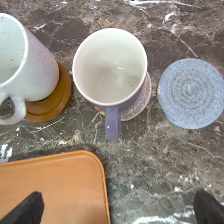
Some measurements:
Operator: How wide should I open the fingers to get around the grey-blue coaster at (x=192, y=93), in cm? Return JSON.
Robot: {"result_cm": 10.7}
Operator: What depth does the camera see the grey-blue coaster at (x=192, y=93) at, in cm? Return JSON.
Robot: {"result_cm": 24.5}
